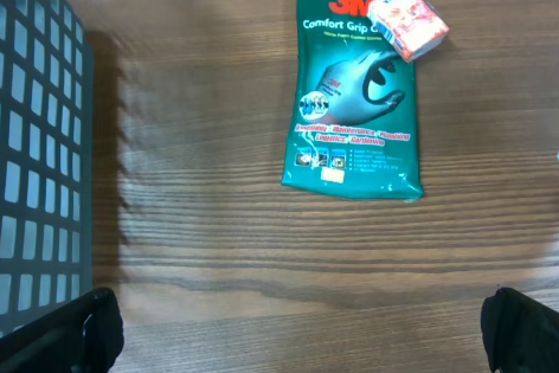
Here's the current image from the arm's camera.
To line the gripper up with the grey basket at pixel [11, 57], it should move 8.1 in to the left and 1.1 in up.
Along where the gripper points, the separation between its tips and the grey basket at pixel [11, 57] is 7.9 in.
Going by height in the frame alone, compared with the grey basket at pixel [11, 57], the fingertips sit lower.
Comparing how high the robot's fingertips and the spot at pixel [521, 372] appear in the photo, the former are higher.
